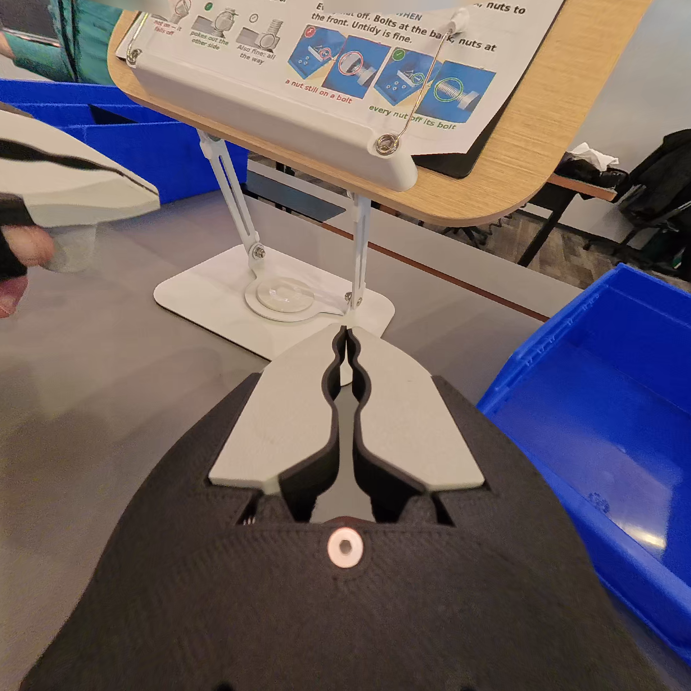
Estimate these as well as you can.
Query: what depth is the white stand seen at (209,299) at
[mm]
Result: Its depth is about 301 millimetres.
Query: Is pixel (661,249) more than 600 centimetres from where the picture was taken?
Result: no
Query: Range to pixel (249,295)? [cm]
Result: 30.9 centimetres.
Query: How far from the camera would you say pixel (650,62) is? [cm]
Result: Roughly 273.0 centimetres from the viewpoint.
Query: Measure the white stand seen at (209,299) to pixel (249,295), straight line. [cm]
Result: I get 4.0 centimetres.
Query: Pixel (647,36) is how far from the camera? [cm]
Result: 266.1 centimetres.
